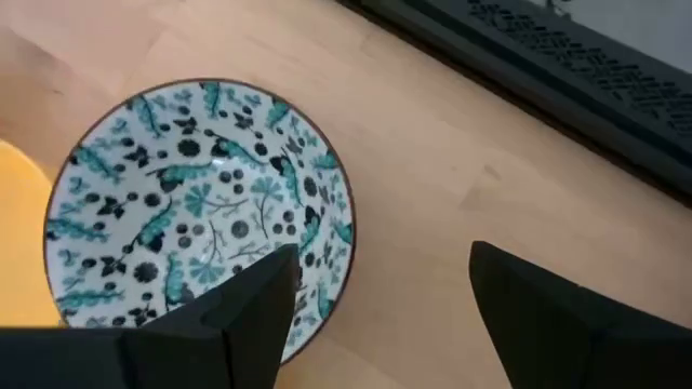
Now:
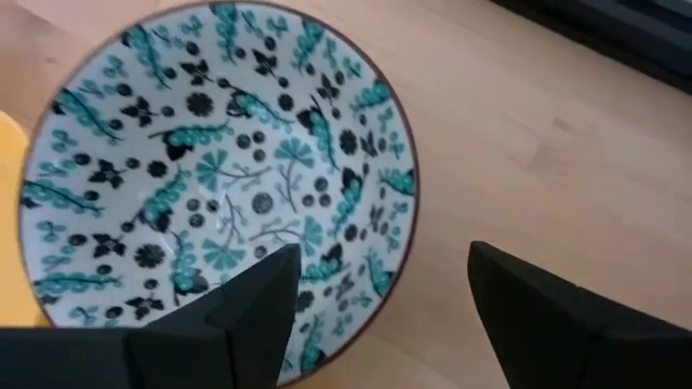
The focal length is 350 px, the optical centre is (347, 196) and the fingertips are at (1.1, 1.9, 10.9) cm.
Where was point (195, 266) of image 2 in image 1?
[183, 280]
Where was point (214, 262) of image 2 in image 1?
[199, 276]
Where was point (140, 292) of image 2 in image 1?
[138, 303]
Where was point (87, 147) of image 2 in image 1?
[96, 188]
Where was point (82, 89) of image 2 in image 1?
[94, 144]
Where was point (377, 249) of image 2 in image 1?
[325, 279]
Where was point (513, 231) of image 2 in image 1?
[442, 258]
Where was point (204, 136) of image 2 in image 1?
[192, 172]
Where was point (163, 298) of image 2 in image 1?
[157, 308]
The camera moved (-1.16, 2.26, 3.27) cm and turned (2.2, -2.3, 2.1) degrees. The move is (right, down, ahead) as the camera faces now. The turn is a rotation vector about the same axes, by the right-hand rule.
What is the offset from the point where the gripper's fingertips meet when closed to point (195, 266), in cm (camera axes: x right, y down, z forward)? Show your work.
Same point in image 1: (183, 280)
Lens distortion: small
Without the rotation = (183, 280) rotated by (-2.2, 2.3, -2.1) degrees = (202, 298)
Disparity in y = 298 - 266 = 32 px
Pixels from centre = 298 - 196 = 102 px
Depth = (focal length * move down - pixels from centre * move ahead) / disparity = (350 * 2.26 - 102 * 3.27) / 32 = (791 - 333.54) / 32 = 457.46 / 32 = 14.3 cm
Right of the camera = (x - centre x) * depth / focal length = (195 - 347) * 14.3 / 350 = -6.2 cm
Down from the camera = (y - centre y) * depth / focal length = (266 - 196) * 14.3 / 350 = 2.9 cm
Offset = (right, down, depth) - fingertips = (-6.2, 2.9, 14.3) - (1.1, 1.9, 10.9) = (-7.3, 1.0, 3.4) cm
Between the fingers? no
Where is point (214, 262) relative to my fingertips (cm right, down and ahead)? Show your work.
Same point in image 1: (199, 276)
Lens distortion: small
Without the rotation = (199, 276) rotated by (-2.2, 2.3, -2.1) degrees = (217, 294)
Disparity in y = 294 - 262 = 32 px
Pixels from centre = 294 - 196 = 98 px
Depth = (focal length * move down - pixels from centre * move ahead) / disparity = (350 * 2.26 - 98 * 3.27) / 32 = (791 - 320.46) / 32 = 470.54 / 32 = 14.7 cm
Right of the camera = (x - centre x) * depth / focal length = (214 - 347) * 14.7 / 350 = -5.6 cm
Down from the camera = (y - centre y) * depth / focal length = (262 - 196) * 14.7 / 350 = 2.8 cm
Offset = (right, down, depth) - fingertips = (-5.6, 2.8, 14.7) - (1.1, 1.9, 10.9) = (-6.7, 0.9, 3.8) cm
Between the fingers? no
